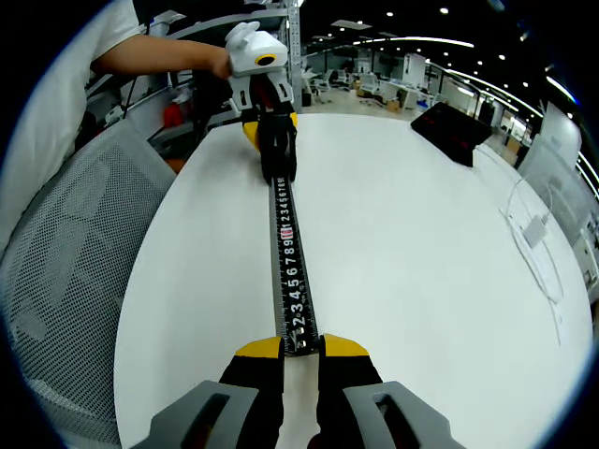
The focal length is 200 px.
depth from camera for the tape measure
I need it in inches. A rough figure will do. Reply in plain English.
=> Approximately 5in.
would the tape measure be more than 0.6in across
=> yep
